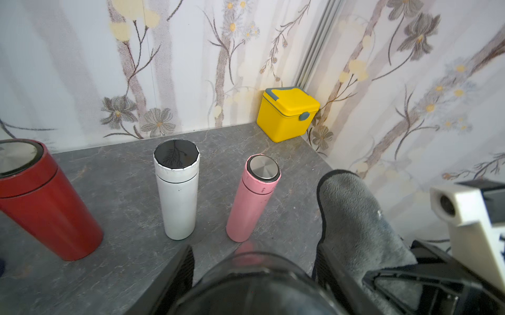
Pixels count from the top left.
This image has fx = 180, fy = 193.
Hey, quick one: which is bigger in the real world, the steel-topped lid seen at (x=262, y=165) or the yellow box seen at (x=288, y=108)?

yellow box

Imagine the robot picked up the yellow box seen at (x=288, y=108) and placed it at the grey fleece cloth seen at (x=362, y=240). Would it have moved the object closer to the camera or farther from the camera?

closer

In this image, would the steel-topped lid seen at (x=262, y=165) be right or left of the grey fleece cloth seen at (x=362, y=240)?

left

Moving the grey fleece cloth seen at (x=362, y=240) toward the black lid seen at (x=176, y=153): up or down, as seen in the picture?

up

